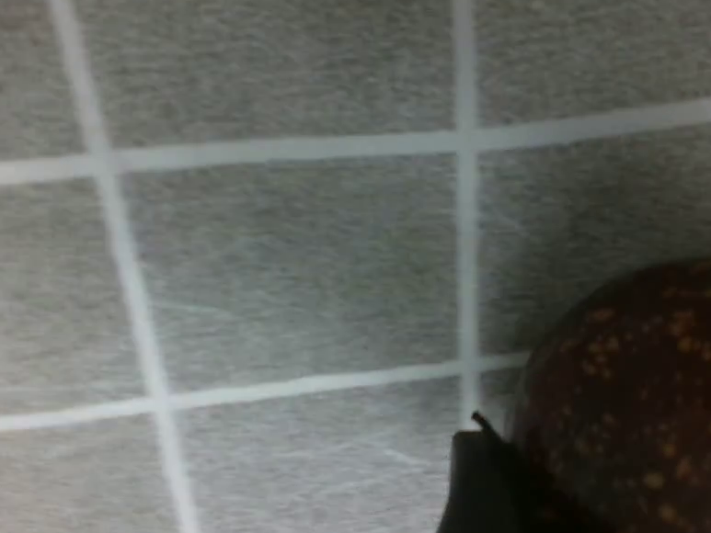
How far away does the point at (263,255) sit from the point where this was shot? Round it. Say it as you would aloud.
five inches
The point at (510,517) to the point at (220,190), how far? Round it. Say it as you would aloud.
two inches
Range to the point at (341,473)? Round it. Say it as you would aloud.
five inches
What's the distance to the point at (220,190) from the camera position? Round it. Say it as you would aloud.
four inches
